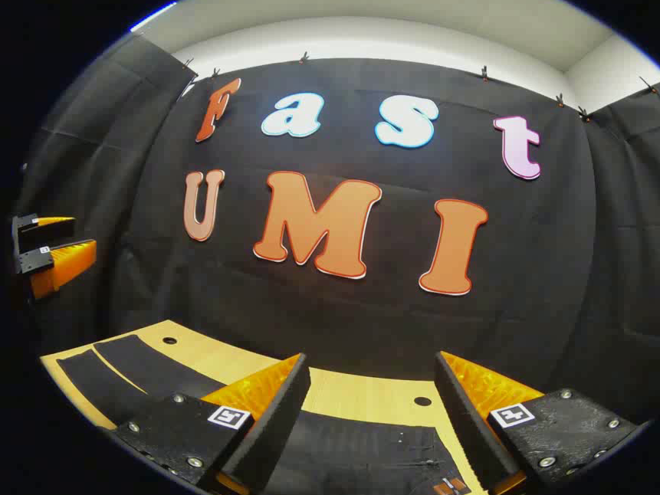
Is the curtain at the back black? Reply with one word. Yes
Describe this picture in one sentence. A wide-angle view past two black and orange gripper fingers shows a light wood table in front of a black curtain with large letters on it reading "Fast UMI".
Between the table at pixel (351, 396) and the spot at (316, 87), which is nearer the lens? the table at pixel (351, 396)
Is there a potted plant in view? No, there isn't one.
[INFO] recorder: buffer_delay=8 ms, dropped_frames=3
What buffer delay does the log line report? The log line reports a buffer delay of 8 ms.
